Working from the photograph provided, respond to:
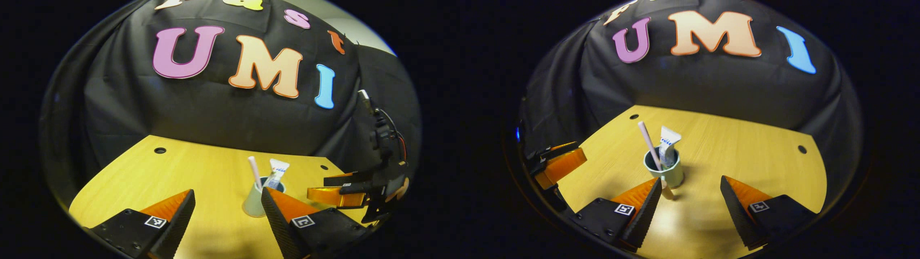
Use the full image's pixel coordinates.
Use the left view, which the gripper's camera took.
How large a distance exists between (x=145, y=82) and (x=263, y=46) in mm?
561

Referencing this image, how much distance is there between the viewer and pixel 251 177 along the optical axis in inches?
18.37

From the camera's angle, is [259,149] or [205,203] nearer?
[205,203]

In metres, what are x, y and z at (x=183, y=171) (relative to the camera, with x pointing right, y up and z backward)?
(-0.165, -0.168, -0.419)

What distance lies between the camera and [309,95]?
594 millimetres

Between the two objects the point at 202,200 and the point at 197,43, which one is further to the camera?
the point at 197,43

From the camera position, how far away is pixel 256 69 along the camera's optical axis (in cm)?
51.7

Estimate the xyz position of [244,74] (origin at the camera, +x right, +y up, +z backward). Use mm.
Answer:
(62, 276, -520)

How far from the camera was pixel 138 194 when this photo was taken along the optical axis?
0.833 feet

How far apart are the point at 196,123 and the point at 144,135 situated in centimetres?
30.0

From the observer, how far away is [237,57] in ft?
1.575

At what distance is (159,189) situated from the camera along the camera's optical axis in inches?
12.00

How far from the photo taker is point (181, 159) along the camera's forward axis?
484 millimetres

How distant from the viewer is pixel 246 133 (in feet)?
2.147

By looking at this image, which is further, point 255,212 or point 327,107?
point 327,107

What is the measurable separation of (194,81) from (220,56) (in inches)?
6.53

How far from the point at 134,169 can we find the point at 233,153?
45.4cm
